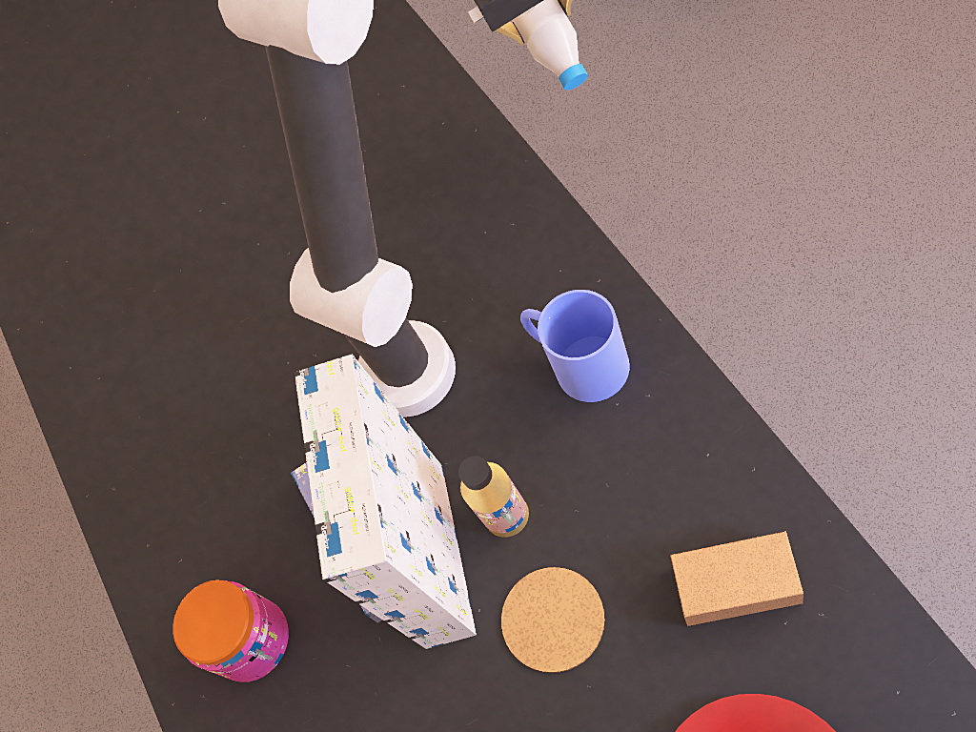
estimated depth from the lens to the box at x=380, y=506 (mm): 866
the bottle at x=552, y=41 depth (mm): 1172
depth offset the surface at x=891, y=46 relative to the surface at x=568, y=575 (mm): 1176
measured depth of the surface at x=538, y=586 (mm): 1082
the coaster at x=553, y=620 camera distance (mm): 1063
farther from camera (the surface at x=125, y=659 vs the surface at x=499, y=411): surface at x=125, y=659
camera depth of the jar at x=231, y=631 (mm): 1042
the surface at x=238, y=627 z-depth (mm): 1042
